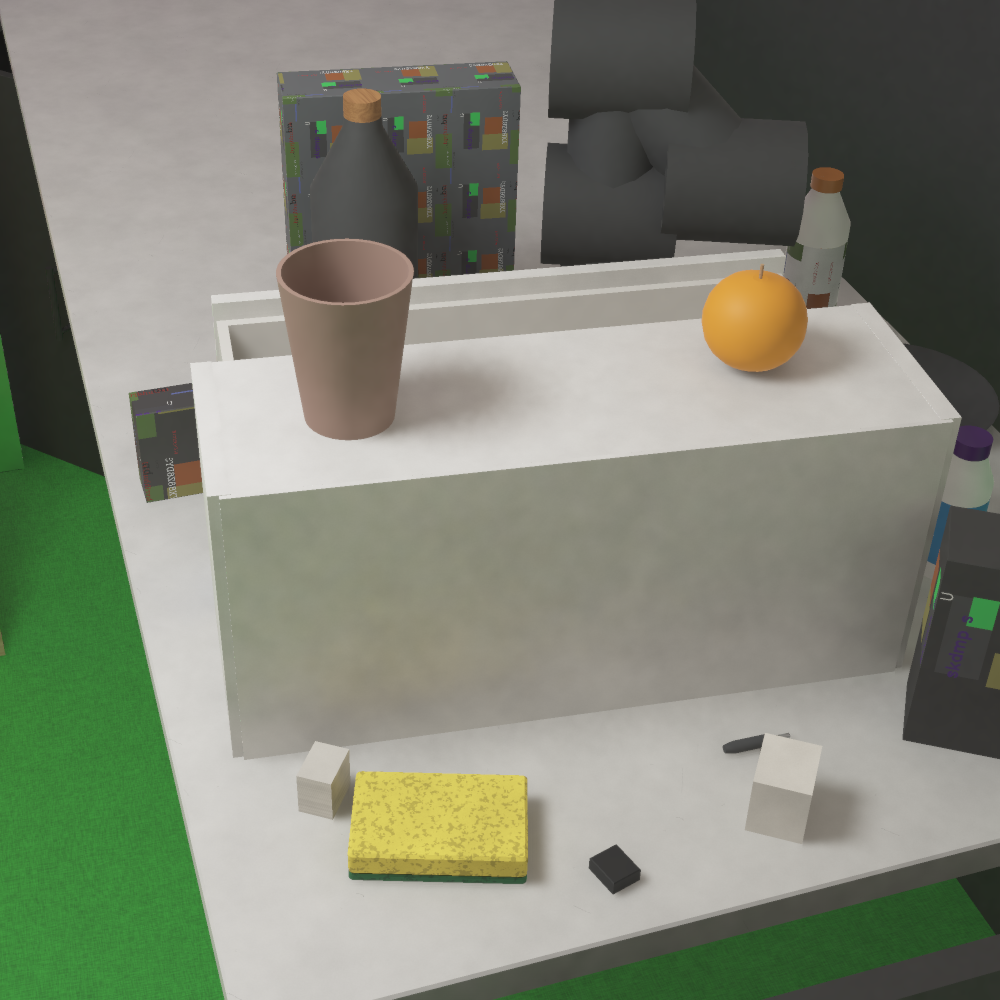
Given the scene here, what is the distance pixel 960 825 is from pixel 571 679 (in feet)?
0.92

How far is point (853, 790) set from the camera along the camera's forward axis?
110.7 cm

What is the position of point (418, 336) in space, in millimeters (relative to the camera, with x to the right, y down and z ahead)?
(-63, -127, 1249)

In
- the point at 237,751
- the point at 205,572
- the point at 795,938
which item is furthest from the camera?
the point at 795,938

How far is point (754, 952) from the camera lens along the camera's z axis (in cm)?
191.8

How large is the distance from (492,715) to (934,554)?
0.39m

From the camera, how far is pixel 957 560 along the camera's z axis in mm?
1047

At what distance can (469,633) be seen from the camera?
108.9 centimetres

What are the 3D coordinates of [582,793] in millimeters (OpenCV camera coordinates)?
(56, 200, 1097)

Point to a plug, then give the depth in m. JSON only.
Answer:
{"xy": [747, 744], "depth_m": 1.128}

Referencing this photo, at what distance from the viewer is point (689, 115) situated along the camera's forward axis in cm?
128.7

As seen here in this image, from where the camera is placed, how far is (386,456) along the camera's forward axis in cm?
102.0

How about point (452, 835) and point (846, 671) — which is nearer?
point (452, 835)

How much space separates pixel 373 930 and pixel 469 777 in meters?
0.12

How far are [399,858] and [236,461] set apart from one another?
0.27 m

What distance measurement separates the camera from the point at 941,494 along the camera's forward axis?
1112mm

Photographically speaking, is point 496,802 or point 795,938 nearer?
point 496,802

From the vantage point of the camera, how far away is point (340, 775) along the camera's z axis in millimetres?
1069
